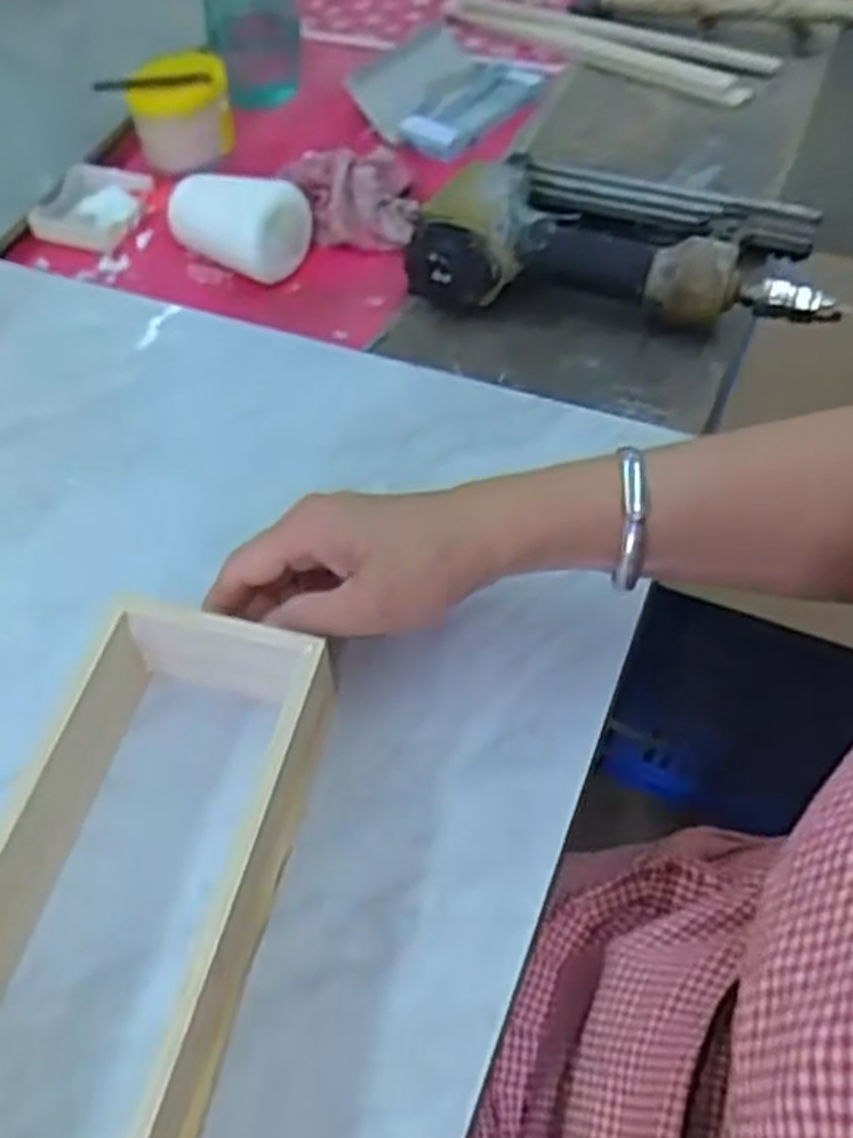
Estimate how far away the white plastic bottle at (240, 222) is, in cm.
66.1
